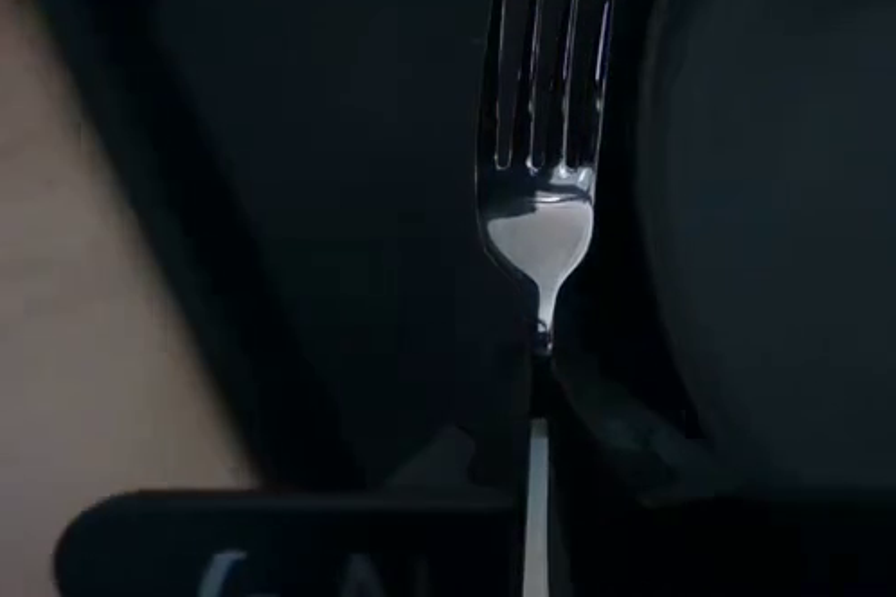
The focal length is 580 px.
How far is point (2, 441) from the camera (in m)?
0.134
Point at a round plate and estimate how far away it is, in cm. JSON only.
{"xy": [850, 175], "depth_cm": 16.4}
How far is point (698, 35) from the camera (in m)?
0.155
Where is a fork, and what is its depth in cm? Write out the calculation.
Pixel: (542, 101)
Endpoints: (480, 144), (598, 155)
Size in the image = sqrt((598 - 480)^2 + (155 - 144)^2) = 119 px
Real size: about 2.3 cm
Depth = focal length * real size / size in the image = 580 * 2.3 / 119 = 11.2 cm
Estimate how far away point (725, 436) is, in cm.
16.3
